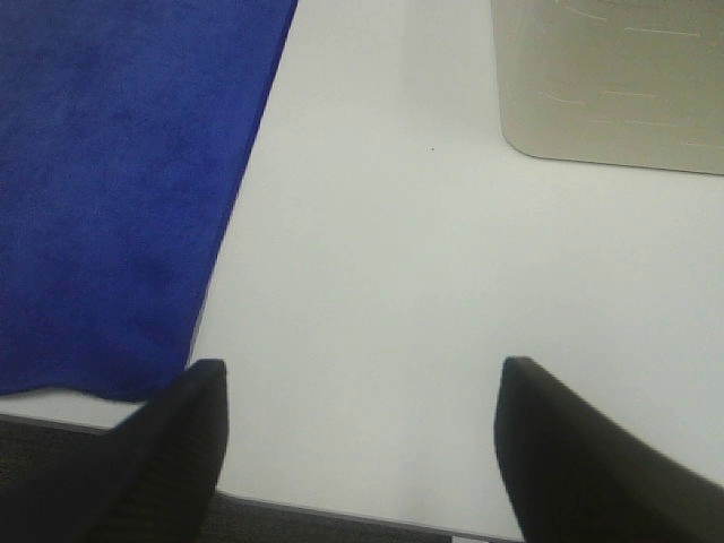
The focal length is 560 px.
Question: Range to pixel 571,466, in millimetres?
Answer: 86

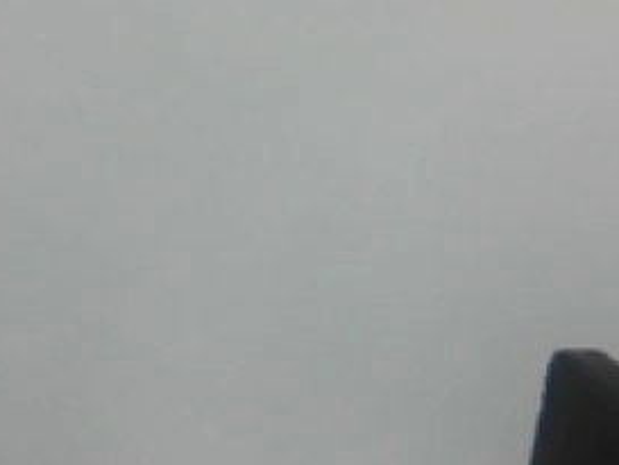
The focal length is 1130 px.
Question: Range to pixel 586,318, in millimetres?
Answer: 360

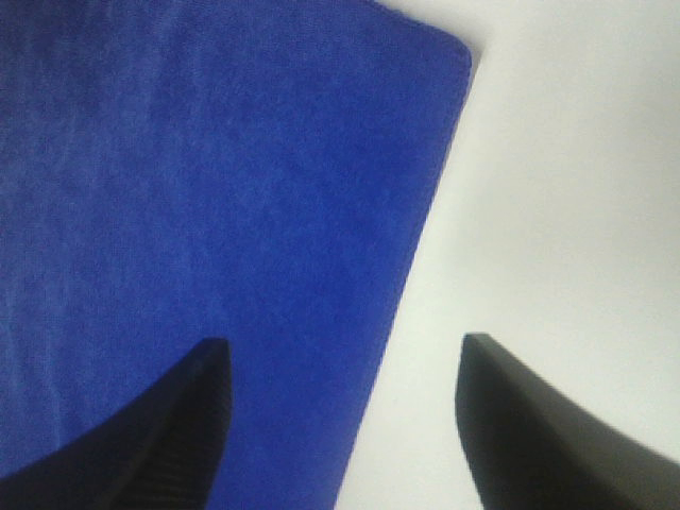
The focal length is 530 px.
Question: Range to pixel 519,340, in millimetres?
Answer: 224

